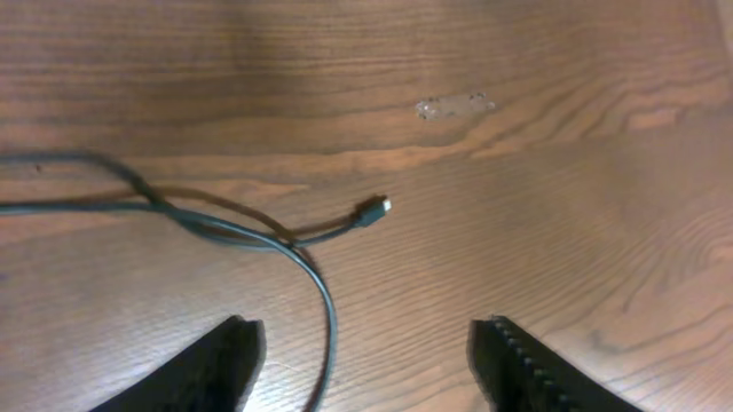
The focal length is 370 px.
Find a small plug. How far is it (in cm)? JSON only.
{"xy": [372, 210], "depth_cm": 26.4}
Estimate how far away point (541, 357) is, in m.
0.07
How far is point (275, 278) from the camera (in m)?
0.23
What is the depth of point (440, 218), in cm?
29.0
